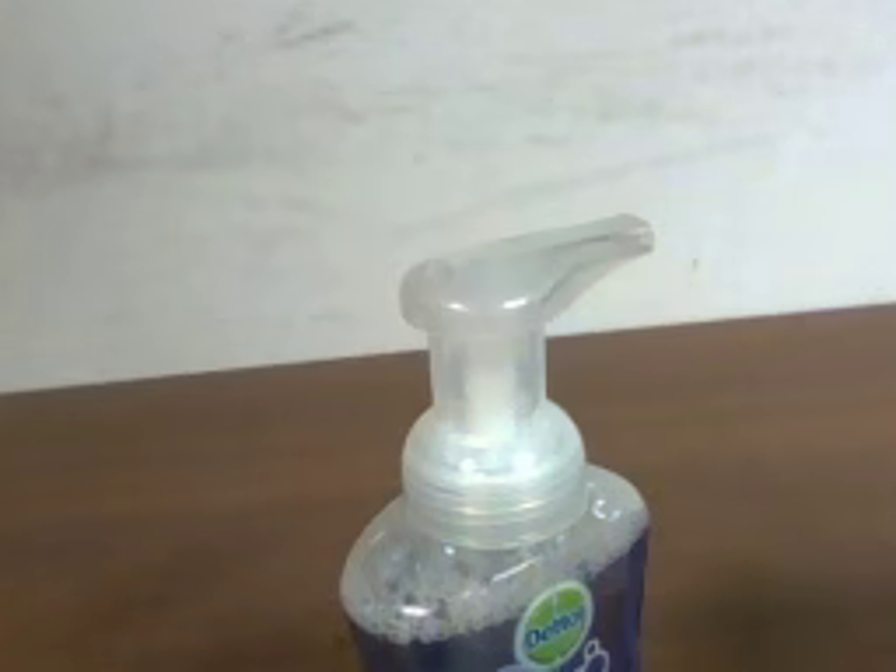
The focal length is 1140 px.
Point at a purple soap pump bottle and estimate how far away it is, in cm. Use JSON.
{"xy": [495, 568], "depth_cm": 25.6}
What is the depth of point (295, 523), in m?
0.490
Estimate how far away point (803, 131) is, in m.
0.563
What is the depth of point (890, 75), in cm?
54.8
